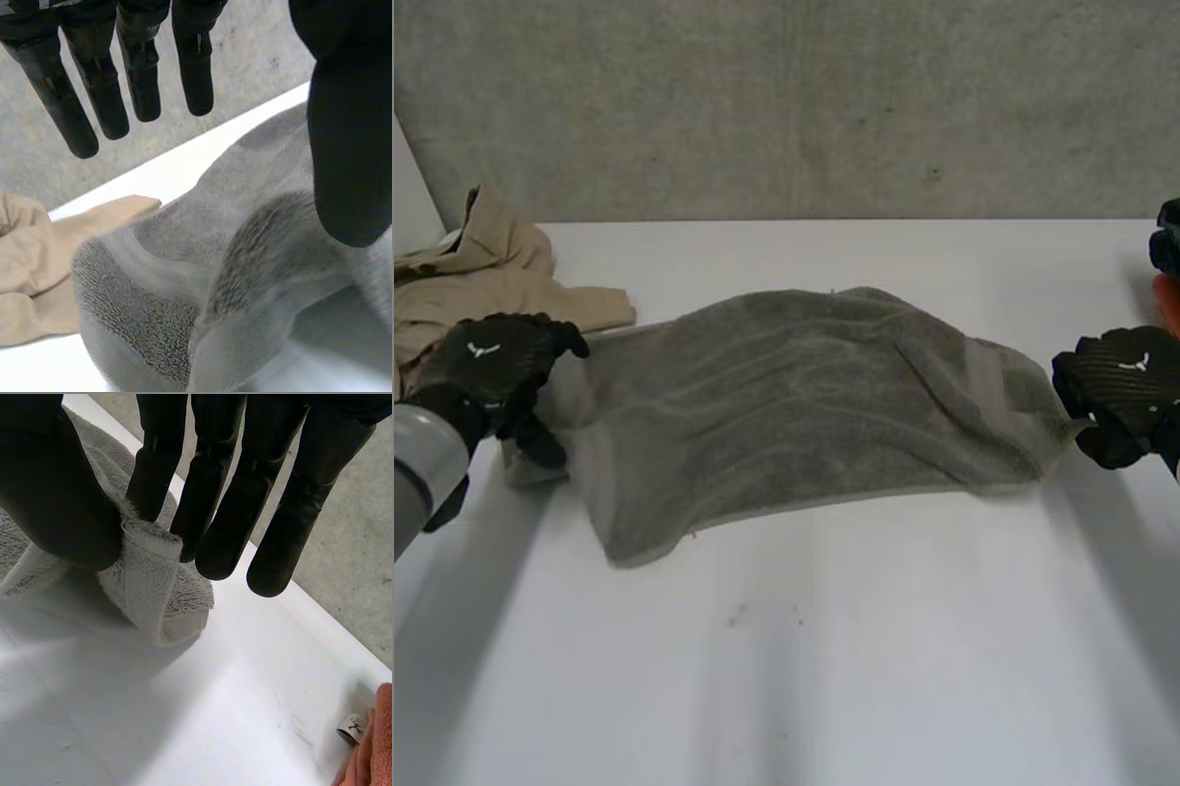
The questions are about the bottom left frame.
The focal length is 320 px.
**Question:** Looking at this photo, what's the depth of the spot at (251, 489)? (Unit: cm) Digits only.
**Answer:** 12.6

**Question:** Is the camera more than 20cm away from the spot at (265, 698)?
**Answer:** Yep

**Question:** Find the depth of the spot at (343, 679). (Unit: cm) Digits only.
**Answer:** 41.4

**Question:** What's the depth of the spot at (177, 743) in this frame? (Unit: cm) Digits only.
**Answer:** 18.9

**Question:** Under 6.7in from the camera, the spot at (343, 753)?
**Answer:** Nope

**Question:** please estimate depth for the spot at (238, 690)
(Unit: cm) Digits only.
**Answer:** 26.2

